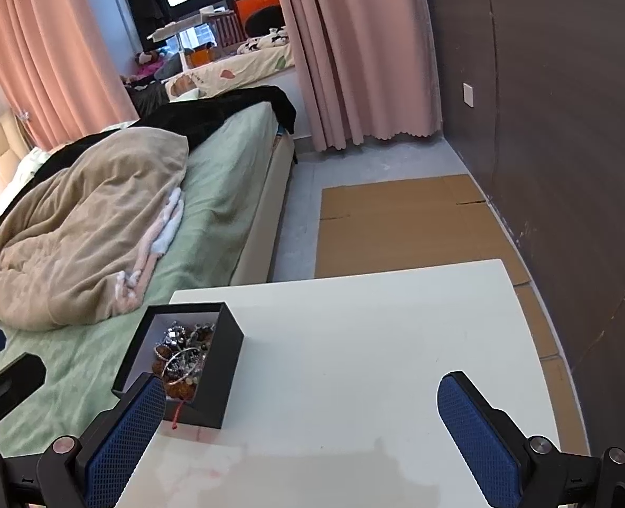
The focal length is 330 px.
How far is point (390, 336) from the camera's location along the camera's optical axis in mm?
313

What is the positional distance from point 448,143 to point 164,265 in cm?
158.2

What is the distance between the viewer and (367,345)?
31.1 cm

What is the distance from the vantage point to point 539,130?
0.67 metres

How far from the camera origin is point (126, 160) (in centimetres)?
64.3

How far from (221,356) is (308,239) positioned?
923 mm

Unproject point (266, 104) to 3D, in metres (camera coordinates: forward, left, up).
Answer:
(1.206, 0.178, 0.604)

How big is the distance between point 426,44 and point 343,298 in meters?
1.49

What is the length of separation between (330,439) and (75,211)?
0.71 m

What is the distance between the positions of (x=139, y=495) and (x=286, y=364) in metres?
0.21

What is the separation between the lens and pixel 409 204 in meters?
1.23

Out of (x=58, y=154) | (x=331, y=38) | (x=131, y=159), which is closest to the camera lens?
(x=131, y=159)

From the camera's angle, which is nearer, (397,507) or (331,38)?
(397,507)

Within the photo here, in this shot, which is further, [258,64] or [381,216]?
[258,64]

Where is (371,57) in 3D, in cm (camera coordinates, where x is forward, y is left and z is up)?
(133.5, -28.4, 94.1)

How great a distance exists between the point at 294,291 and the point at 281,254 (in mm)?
788

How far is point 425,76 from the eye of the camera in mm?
1349

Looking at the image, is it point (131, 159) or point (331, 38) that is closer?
point (131, 159)

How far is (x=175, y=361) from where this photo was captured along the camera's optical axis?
30.9 centimetres

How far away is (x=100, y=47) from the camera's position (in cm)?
130.2

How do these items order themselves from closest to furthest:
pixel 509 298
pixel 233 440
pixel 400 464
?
pixel 400 464, pixel 233 440, pixel 509 298

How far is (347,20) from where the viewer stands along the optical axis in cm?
123.1

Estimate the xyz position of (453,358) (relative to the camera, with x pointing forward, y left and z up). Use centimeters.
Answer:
(27.5, -13.4, -9.5)
